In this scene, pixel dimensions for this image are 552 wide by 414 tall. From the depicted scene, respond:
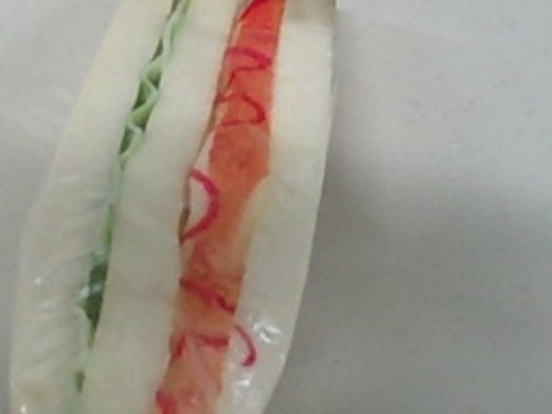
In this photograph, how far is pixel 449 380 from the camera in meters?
0.223

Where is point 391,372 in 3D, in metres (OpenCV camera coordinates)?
(0.030, 0.043, 0.221)

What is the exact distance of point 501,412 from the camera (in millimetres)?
226

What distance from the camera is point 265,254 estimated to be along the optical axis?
0.136 meters

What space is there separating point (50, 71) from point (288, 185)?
8.6 centimetres

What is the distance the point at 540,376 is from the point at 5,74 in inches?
6.18

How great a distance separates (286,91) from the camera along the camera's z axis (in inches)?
6.04

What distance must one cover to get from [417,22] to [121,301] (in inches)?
4.32

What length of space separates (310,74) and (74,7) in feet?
0.233

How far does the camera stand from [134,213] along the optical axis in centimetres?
13.4

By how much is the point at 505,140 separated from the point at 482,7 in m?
0.033

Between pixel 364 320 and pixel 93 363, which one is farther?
pixel 364 320

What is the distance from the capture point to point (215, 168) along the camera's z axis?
0.140m

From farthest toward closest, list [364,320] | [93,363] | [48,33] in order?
[364,320]
[48,33]
[93,363]

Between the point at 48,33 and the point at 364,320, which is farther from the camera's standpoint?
the point at 364,320

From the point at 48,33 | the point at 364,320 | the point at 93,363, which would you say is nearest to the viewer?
the point at 93,363

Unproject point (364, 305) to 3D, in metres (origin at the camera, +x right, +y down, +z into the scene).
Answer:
(0.022, 0.025, 0.217)

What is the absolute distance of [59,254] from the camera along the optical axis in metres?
0.134

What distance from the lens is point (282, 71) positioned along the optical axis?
15.7 centimetres

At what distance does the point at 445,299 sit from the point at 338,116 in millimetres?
55

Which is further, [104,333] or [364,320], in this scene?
[364,320]

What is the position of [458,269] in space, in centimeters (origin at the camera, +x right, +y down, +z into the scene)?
(4.6, 1.6, 21.6)

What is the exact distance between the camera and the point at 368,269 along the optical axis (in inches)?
8.45
